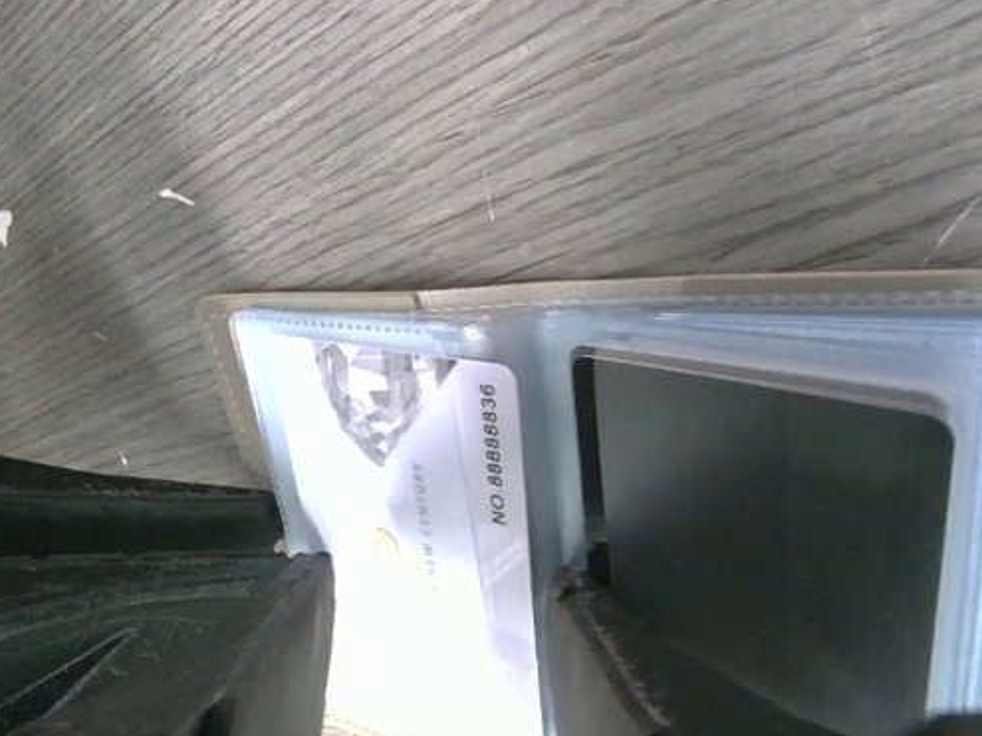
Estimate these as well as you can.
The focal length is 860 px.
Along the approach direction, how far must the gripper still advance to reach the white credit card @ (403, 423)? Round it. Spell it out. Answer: Two centimetres.
